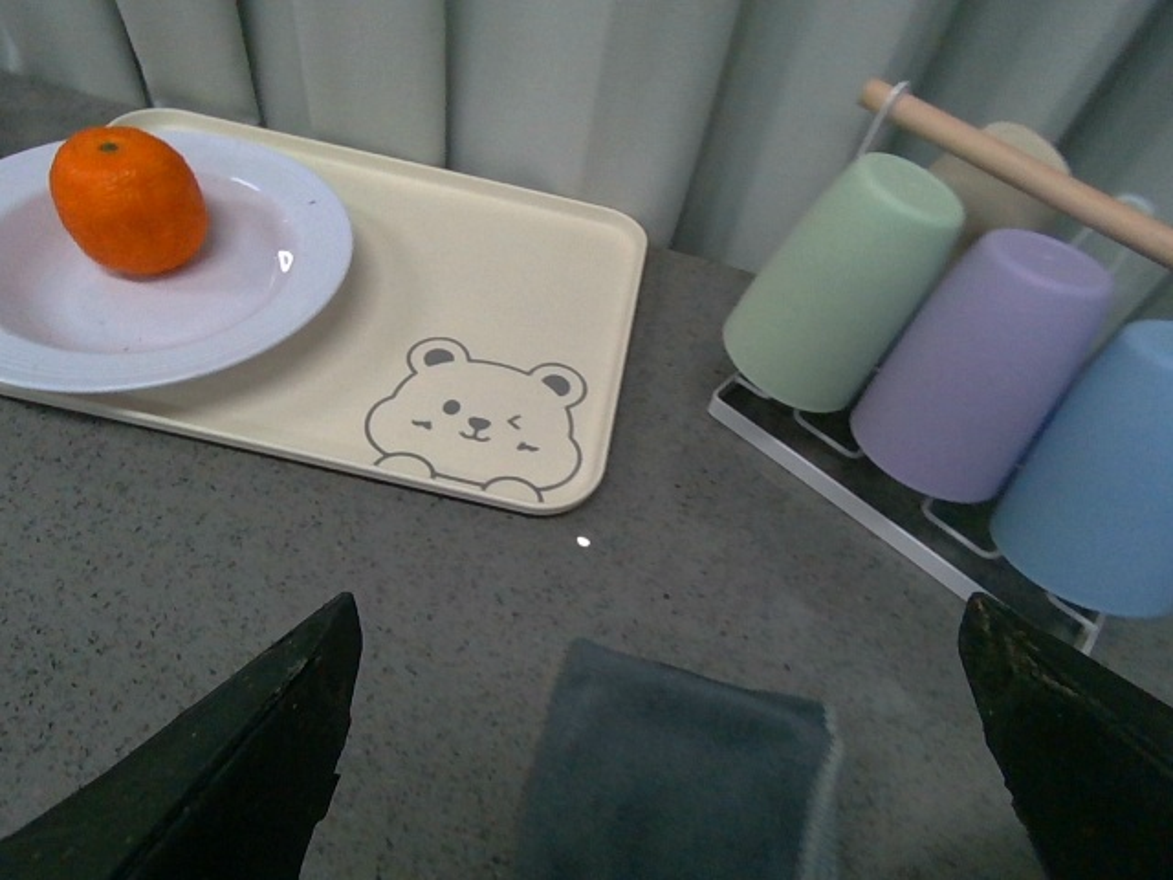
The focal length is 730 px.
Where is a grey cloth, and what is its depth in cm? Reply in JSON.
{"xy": [679, 774], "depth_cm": 28.5}
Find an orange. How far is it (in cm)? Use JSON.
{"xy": [129, 200], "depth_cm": 38.0}
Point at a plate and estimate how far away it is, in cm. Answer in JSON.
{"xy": [83, 329], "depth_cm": 39.4}
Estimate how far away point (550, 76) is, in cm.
46.1
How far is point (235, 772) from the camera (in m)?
0.071
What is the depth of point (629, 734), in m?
0.291
